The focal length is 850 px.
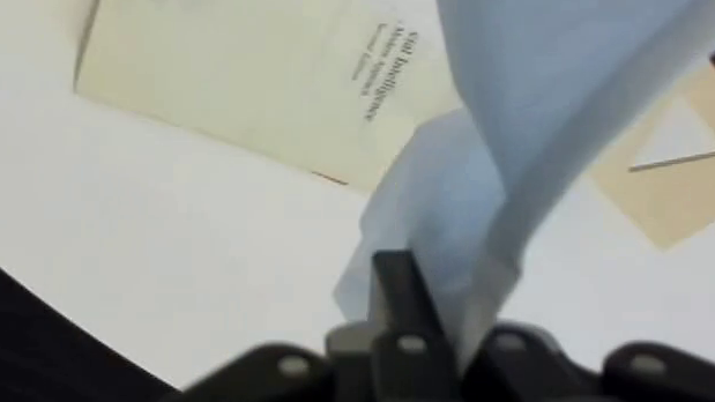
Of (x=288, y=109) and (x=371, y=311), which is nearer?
(x=371, y=311)

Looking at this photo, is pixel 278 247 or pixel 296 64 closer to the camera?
pixel 296 64

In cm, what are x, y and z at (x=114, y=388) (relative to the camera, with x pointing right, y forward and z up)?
(-55.6, 188.6, -43.1)

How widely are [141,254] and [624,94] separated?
0.51 metres

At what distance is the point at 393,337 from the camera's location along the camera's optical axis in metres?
0.13

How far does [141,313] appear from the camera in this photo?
0.64 meters

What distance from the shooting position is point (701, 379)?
12.2cm

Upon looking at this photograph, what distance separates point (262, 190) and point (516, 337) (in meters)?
0.45

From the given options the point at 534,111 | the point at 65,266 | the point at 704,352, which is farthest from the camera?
the point at 704,352

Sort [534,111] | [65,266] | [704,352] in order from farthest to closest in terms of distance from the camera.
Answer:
[704,352], [65,266], [534,111]

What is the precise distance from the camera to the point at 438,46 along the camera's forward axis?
51.7 centimetres

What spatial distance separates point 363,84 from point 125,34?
0.483ft

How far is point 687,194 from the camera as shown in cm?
48.8

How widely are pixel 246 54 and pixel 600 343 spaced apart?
37.9 cm

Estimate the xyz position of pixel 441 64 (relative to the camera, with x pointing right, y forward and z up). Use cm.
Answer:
(5.0, 52.5, 8.3)

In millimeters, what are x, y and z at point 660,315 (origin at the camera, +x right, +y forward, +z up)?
(229, 683, -89)

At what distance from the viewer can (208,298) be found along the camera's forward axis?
2.071 ft

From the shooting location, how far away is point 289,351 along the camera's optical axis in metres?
0.12

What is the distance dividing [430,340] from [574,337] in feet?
1.93

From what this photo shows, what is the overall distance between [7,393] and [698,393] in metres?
1.99

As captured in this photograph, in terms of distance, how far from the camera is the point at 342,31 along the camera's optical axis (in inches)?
19.75

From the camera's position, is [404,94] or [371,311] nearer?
[371,311]

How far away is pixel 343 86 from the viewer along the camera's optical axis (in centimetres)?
52.5
